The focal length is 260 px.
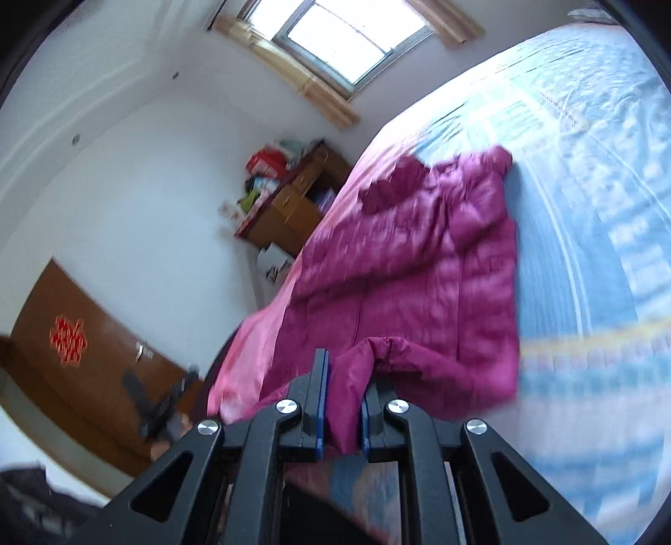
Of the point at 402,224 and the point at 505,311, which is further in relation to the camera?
the point at 402,224

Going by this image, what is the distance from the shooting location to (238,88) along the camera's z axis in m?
1.913

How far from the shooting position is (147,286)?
1521mm

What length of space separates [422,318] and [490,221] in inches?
4.86

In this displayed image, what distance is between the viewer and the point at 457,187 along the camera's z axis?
1.011 feet

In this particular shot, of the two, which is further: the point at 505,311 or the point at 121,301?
the point at 121,301

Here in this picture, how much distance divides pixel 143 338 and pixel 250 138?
86.63 inches

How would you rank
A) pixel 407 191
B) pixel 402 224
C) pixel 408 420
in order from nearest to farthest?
pixel 408 420
pixel 402 224
pixel 407 191

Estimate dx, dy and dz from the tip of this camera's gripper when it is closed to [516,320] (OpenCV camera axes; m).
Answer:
(0.134, -0.012, 0.032)

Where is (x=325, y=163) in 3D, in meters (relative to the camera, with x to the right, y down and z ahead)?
(-0.118, -1.135, 2.160)

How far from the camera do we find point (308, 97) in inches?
69.24

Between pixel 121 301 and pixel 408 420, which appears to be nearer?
pixel 408 420

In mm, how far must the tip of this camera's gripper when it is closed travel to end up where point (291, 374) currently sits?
265

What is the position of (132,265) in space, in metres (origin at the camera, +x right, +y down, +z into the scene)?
(-1.522, -0.167, 1.464)

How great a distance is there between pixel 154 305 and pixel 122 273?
36.2 centimetres

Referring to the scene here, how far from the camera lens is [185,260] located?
175.1 cm

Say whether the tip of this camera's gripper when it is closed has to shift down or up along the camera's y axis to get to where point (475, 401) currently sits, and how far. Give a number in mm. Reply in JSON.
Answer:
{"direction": "down", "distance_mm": 43}

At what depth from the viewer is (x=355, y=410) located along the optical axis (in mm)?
80

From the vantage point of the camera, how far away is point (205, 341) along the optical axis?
1715 mm

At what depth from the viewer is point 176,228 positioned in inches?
68.59

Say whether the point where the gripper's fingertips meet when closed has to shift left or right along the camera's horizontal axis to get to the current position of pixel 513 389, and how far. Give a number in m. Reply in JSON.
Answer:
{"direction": "right", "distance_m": 0.114}

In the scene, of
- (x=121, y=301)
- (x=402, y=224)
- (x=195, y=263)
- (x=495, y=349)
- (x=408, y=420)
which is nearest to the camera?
(x=408, y=420)

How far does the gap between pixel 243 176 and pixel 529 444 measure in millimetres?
2630

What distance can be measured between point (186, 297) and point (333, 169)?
1673 millimetres

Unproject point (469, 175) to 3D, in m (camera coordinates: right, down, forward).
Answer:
(0.172, -0.148, 0.285)

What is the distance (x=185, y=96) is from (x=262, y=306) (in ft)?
8.351

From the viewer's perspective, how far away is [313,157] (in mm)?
2087
